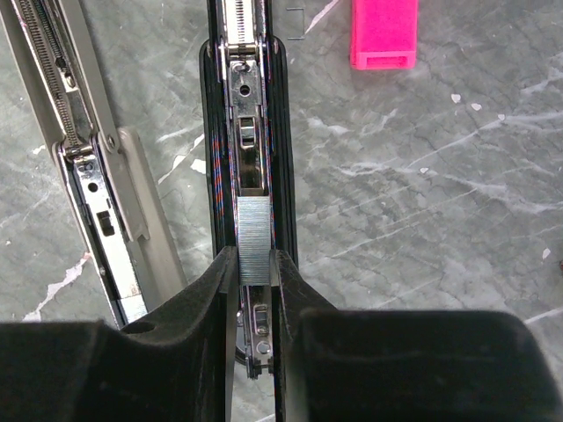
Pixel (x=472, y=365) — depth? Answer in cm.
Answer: ~3.2 cm
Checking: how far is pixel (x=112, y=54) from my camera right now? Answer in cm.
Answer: ~16.5 cm
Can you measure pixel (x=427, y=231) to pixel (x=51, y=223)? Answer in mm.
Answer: ~182 mm
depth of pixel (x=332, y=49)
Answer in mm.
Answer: ~169 mm
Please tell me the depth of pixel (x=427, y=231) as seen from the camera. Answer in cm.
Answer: ~19.0 cm
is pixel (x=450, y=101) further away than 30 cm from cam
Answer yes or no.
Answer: No
